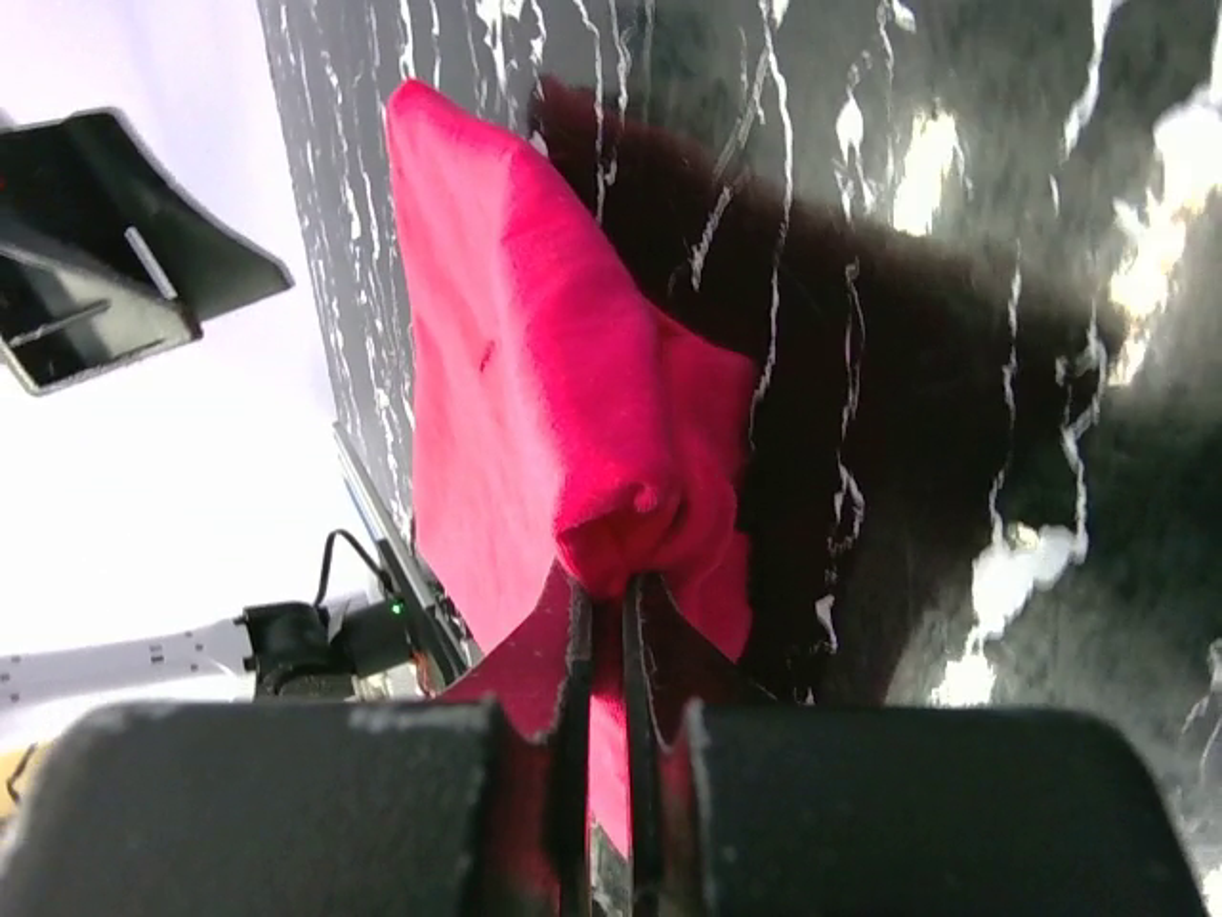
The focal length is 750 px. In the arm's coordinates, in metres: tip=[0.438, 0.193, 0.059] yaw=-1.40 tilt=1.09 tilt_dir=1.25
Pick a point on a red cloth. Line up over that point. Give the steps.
Red cloth: pixel (583, 425)
Where the gripper would land: (802, 500)
Error right in the picture ~ 0.001 m
Error up in the picture ~ 0.032 m
Picture right, in the arm's axes = (cos(yaw), sin(yaw)) = (cos(-1.40), sin(-1.40)) = (0.170, -0.985)
Picture up, in the arm's axes = (-sin(yaw), cos(yaw)) = (0.985, 0.170)
Move = error right * picture right + error up * picture up = 0.001 * (0.170, -0.985) + 0.032 * (0.985, 0.170) = (0.032, 0.004) m
New position = tip + move = (0.438, 0.193) + (0.032, 0.004) = (0.470, 0.197) m
Distance to move = sqrt(0.032**2 + 0.004**2) = 0.032 m
Lined up already (within 0.02 m)? 0.032 >= 0.02, so no
